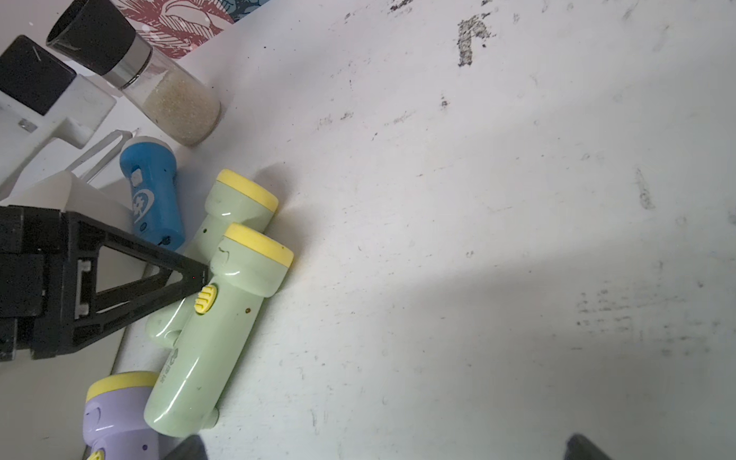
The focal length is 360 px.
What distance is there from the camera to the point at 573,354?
14.8cm

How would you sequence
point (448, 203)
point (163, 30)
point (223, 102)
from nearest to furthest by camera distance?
point (448, 203) < point (223, 102) < point (163, 30)

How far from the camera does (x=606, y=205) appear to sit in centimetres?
16.8

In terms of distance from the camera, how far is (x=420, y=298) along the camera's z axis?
19.4 centimetres

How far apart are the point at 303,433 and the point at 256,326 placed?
78 mm

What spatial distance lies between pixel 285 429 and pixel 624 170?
0.723 feet

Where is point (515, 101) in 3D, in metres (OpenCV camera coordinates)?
(0.091, -0.073, 0.220)

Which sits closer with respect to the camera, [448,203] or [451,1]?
[448,203]

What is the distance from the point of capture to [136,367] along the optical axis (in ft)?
0.944

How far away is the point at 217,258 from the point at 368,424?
127mm

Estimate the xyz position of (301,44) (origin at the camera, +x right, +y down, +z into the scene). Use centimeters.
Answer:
(-6.8, -17.7, 38.2)

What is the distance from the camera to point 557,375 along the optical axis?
148 millimetres

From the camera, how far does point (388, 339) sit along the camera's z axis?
193 mm

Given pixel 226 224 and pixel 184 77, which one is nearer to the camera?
pixel 226 224

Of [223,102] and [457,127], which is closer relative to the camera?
[457,127]

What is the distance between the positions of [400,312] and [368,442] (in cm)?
6.3

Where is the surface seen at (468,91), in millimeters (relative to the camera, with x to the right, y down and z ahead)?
(68, -86, 241)

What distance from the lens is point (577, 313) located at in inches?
6.06

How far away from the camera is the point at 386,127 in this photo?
0.266 meters

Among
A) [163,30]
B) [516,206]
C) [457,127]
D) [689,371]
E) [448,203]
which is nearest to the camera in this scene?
[689,371]

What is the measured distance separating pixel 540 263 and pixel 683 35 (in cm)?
13.8

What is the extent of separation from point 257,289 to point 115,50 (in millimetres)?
251

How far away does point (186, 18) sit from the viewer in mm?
535
